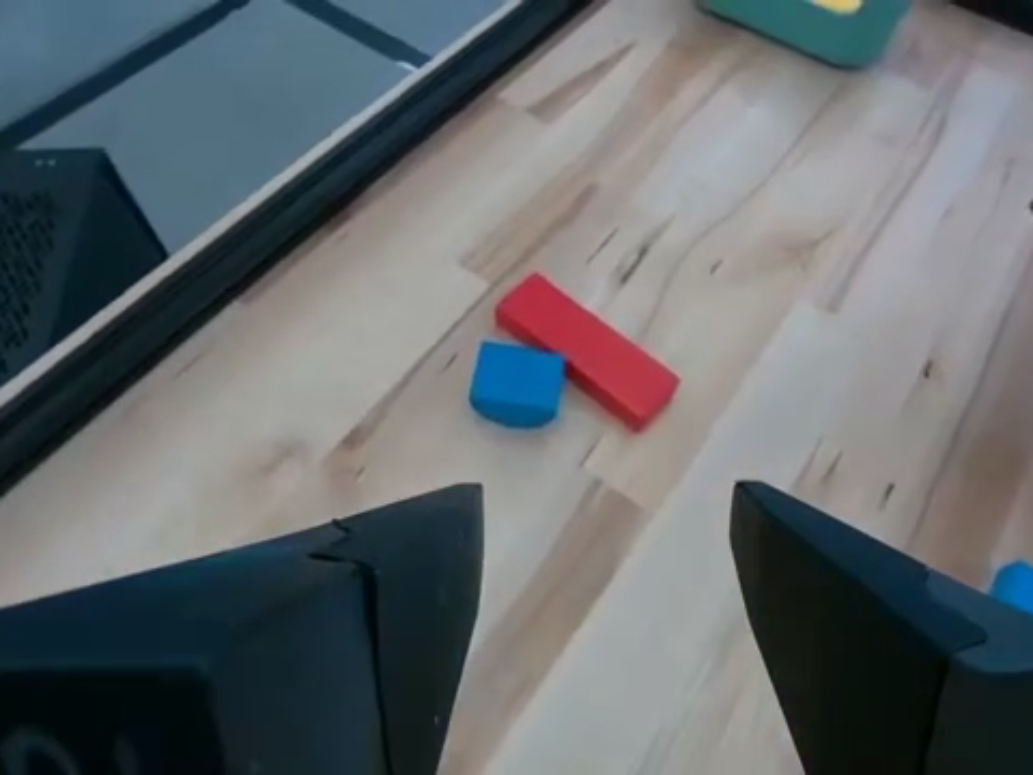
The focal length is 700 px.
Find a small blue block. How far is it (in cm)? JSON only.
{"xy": [517, 377], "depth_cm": 30.9}
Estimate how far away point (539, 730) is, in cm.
25.9
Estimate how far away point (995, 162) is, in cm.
42.9
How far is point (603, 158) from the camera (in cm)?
41.1
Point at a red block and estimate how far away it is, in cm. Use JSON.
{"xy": [616, 373], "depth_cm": 32.2}
